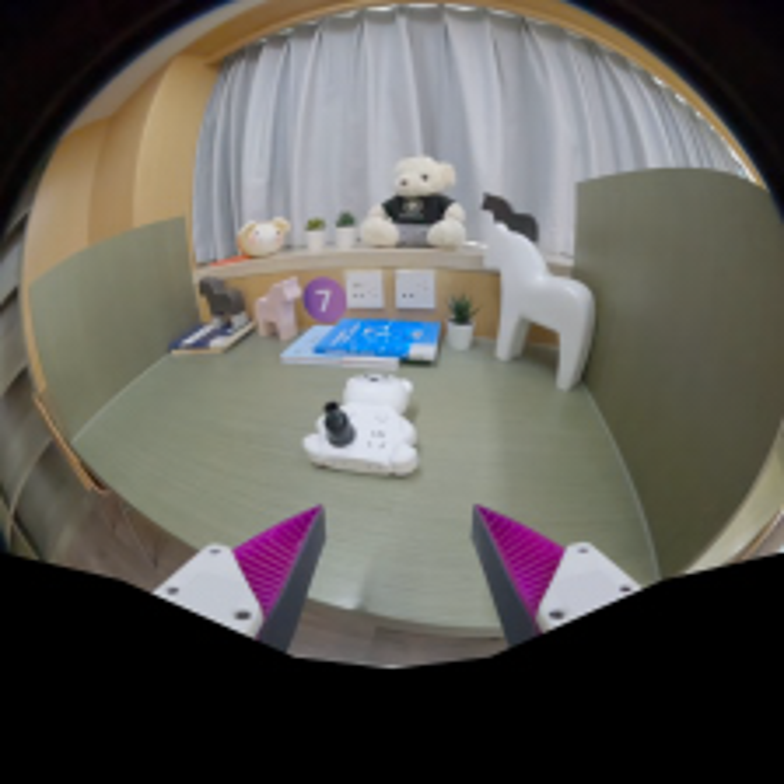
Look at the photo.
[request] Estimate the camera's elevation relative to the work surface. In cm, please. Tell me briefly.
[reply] The camera is at 26.2 cm.
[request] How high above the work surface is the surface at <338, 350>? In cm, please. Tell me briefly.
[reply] Its height is 2.4 cm.
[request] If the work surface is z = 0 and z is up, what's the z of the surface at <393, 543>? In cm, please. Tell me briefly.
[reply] It's 0.0 cm up.
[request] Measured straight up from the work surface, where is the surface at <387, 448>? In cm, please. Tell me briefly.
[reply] Its height is 3.2 cm.
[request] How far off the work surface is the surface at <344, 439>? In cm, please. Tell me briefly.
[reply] Its height is 4.3 cm.
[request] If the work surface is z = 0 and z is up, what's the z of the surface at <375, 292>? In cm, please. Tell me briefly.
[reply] Its height is 9.8 cm.
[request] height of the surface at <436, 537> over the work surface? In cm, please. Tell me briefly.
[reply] It's 0.0 cm up.
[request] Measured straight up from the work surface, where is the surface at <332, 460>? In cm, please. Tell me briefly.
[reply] It's 1.6 cm up.
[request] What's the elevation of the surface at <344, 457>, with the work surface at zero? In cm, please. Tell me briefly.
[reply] It's 2.4 cm up.
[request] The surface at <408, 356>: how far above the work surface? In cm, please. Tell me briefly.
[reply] It's 2.2 cm up.
